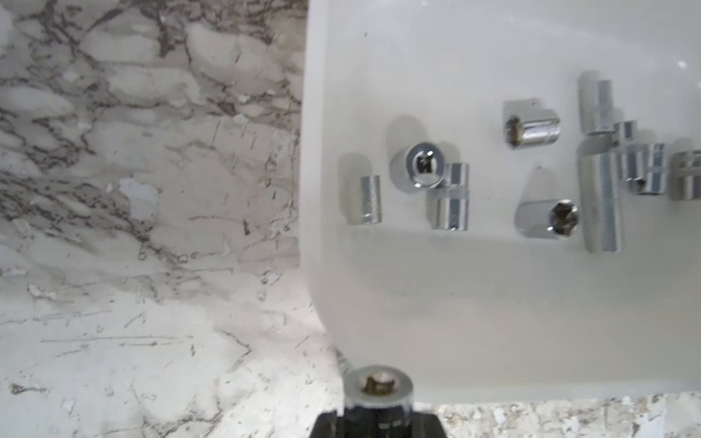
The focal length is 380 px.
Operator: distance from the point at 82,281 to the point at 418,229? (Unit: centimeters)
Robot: 14.2 cm.
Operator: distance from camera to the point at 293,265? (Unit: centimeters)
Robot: 17.1 cm.
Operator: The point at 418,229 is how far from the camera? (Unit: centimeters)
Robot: 17.9 cm.
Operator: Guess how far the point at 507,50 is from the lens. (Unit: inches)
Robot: 7.3 in.
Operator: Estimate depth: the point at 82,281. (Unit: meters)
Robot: 0.156 m.
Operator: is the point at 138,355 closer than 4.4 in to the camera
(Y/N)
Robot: N.
